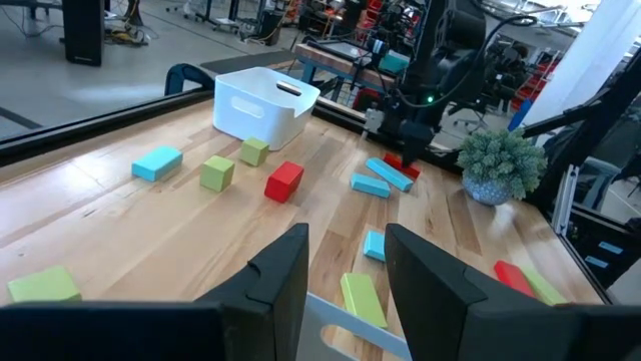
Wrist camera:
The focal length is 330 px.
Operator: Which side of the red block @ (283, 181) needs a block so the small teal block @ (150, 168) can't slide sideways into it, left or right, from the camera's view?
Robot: left
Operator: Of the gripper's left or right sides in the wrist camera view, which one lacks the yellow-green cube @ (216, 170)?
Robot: right
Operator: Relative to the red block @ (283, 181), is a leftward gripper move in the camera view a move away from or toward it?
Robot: toward
